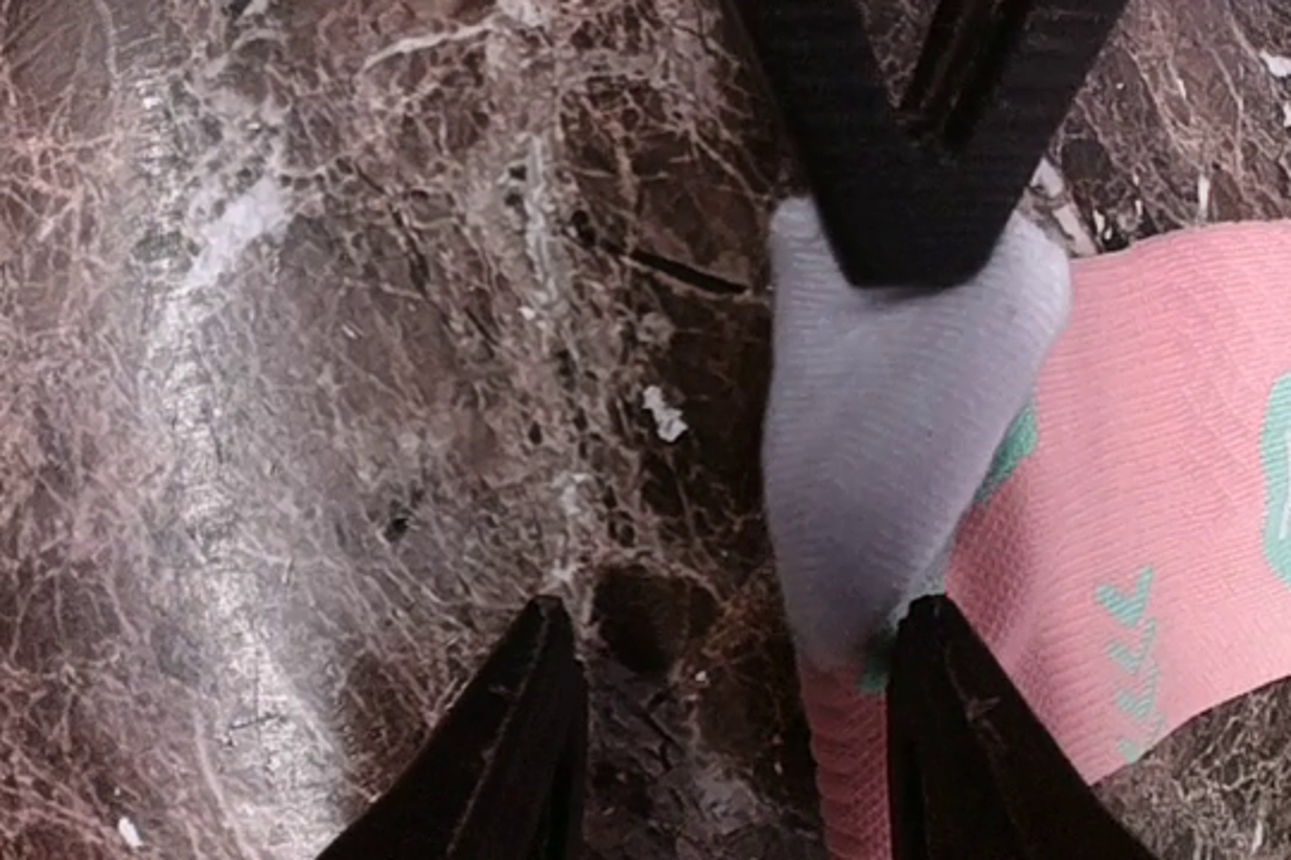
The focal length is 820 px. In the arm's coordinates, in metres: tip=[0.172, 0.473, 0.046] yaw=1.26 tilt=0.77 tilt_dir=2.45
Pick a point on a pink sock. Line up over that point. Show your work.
Pink sock: at (1227, 498)
Spot straight below the gripper: (660, 586)
Gap right in the picture ≈ 0.100 m
Gap up in the picture ≈ 0.009 m
Picture right, in the arm's axes = (cos(yaw), sin(yaw)) = (cos(1.26), sin(1.26)) = (0.306, 0.952)
Picture up, in the arm's axes = (-sin(yaw), cos(yaw)) = (-0.952, 0.306)
Move = gap right * picture right + gap up * picture up = 0.100 * (0.306, 0.952) + 0.009 * (-0.952, 0.306) = (0.022, 0.098) m
Goal = tip + move = (0.172, 0.473) + (0.022, 0.098) = (0.194, 0.571) m
Length of the move = sqrt(0.022^2 + 0.098^2) = 0.100 m
Already lined up (within 0.02 m)? 0.100 >= 0.02, so no
